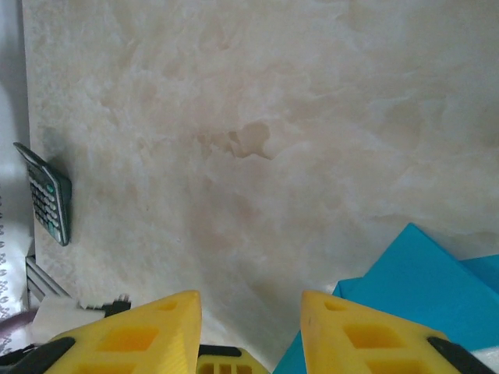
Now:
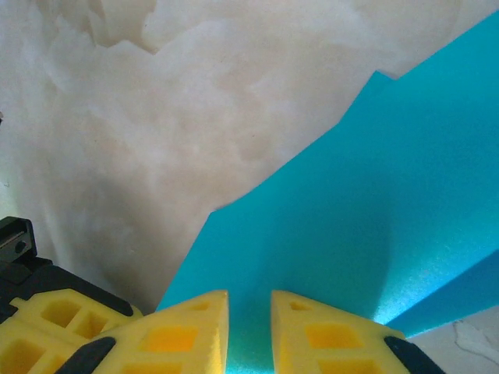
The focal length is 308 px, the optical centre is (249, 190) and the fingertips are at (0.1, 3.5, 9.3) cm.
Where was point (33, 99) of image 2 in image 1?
[196, 189]
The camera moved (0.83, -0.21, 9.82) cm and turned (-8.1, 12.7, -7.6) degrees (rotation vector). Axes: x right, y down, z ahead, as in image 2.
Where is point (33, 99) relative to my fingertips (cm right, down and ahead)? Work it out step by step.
Match in image 1: (196, 189)
Lens distortion: small
Without the rotation = (196, 189) rotated by (8.1, -12.7, 7.6) degrees = (124, 131)
Parallax in x = 124 - 33 = 91 px
Pixels from centre = 124 - 249 = -125 px
Depth = (focal length * move right - pixels from centre * move ahead) / parallax = (308 * 0.83 - (-125) * 9.82) / 91 = (255.64 - (-1227.5)) / 91 = 1483.14 / 91 = 16.3 cm
Right of the camera: about -11.6 cm
Down from the camera: about -4.9 cm
From the fingertips = (right, down, depth) - fingertips = (-11.6, -4.9, 16.3) - (0.1, 3.5, 9.3) = (-11.7, -8.4, 7.0) cm
Between the fingers? no
